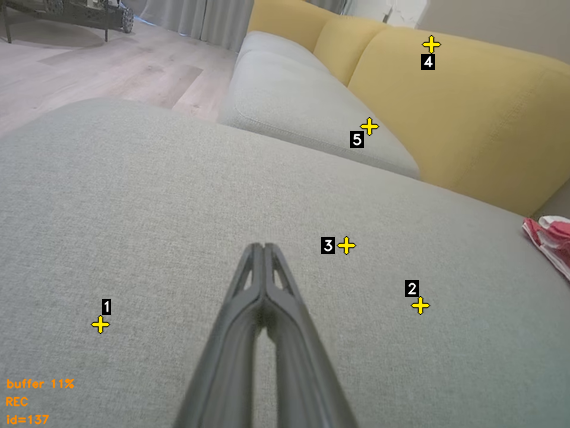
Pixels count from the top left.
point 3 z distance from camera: 31.2 centimeters.
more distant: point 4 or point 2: Point 4.
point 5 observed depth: 89.8 centimeters.
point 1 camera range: 17.4 centimeters.
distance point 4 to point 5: 46.6 centimeters.
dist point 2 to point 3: 9.0 centimeters.
